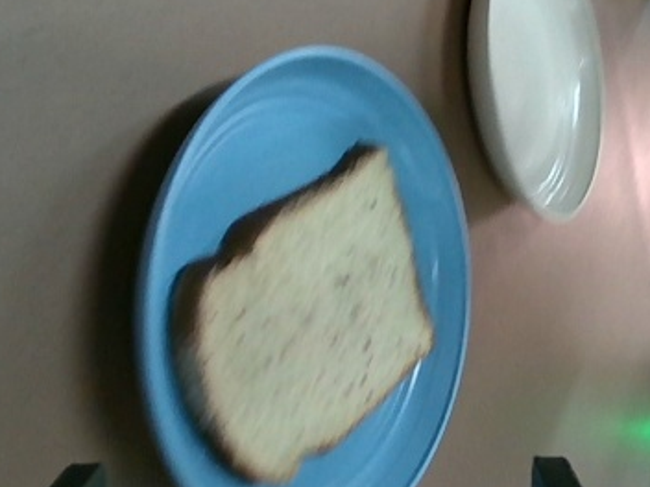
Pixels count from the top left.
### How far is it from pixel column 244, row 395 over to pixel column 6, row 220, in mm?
approx 100 millimeters

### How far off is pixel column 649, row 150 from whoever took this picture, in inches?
It's 30.2 inches away.

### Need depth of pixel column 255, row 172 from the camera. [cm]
That's 27.9 centimeters.

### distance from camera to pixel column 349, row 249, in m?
That's 0.296 meters.

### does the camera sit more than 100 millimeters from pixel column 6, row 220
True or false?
True

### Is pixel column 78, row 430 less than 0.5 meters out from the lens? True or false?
True

